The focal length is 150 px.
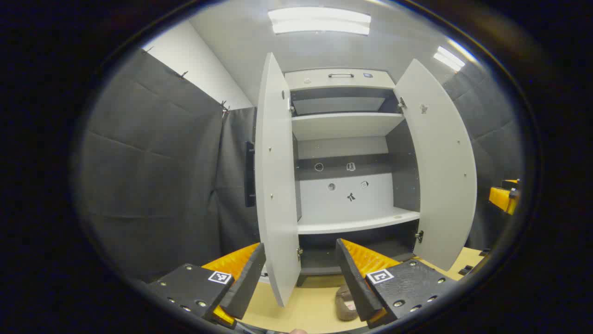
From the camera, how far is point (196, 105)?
0.966 m

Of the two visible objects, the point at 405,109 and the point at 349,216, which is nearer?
the point at 405,109

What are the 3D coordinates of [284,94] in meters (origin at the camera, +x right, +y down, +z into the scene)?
(-0.053, -0.333, 0.504)

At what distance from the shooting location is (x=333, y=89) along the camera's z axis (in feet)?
1.879

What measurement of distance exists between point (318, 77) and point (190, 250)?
4.850 feet

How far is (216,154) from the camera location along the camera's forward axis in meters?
1.209

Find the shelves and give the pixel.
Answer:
[356,222]

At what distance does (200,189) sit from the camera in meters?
1.000

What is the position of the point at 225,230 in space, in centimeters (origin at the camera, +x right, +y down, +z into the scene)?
(-63.2, 59.8, 108.6)

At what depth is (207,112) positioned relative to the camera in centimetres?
111.0

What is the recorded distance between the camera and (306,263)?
0.538m

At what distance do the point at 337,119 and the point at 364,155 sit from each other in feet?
0.941

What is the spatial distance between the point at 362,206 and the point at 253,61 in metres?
2.573

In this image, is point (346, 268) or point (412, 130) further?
point (412, 130)

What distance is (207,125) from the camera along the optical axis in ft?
3.654

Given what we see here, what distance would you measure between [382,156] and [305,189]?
18.09 inches

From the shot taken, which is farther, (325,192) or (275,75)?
(325,192)

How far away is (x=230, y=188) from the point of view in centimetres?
113.8
